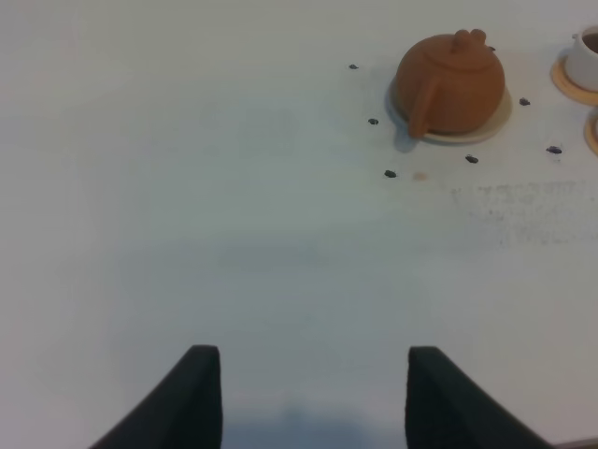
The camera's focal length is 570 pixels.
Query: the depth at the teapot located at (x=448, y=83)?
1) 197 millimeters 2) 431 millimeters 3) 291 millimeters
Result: 2)
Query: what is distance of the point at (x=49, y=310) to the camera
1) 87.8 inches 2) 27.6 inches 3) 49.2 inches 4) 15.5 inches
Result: 4)
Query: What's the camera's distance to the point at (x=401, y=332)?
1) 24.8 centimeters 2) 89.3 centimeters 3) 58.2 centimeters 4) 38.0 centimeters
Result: 4)
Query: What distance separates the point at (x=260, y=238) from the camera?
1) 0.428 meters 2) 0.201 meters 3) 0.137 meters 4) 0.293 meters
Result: 1)
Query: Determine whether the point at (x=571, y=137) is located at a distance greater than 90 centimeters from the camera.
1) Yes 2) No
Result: 2)
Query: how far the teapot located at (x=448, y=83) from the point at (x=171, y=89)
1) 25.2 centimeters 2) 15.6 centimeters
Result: 1)
